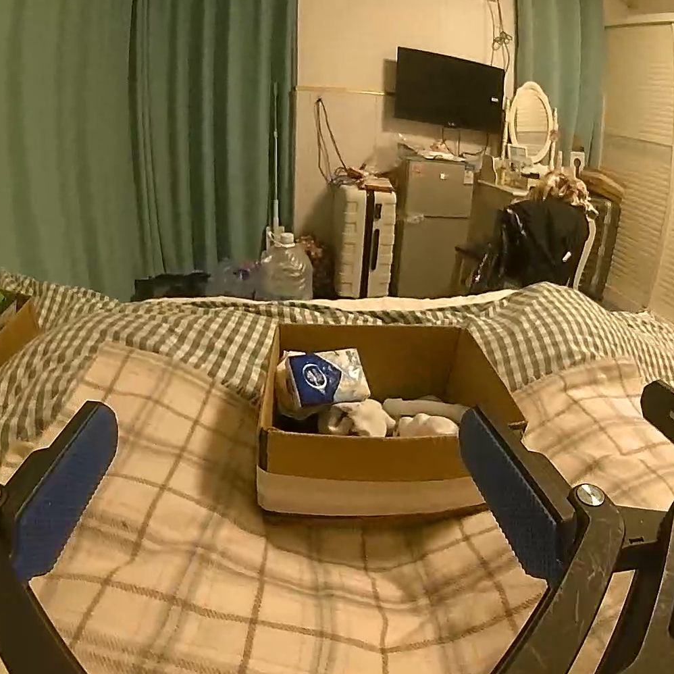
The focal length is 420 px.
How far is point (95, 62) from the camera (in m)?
1.449
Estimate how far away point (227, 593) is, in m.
0.209
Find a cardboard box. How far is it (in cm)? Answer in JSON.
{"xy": [350, 476], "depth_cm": 28.7}
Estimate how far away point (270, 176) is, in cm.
236.7
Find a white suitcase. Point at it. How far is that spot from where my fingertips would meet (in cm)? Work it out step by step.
Where the fingertips would meet: pixel (286, 396), depth ≈ 13.1 cm
White suitcase: pixel (365, 217), depth ≈ 198.1 cm
Forward = object depth - fingertip depth = 198.1 - 13.1 = 185.0 cm
Right of the fingertips ≈ 37.9 cm
Down from the fingertips ≈ -37.5 cm
Total distance = √(forward² + right² + down²) = √(185.0² + 37.9² + (-37.5)²) = 192.5 cm
